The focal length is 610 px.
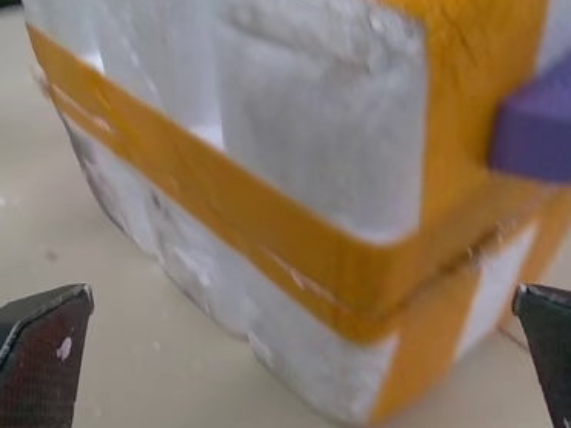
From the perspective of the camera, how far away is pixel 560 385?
0.304 feet

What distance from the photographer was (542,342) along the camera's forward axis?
9.9cm

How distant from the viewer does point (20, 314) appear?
77mm

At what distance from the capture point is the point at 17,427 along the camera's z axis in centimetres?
6.6

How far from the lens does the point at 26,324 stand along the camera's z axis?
0.246 feet

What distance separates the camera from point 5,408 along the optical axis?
63mm
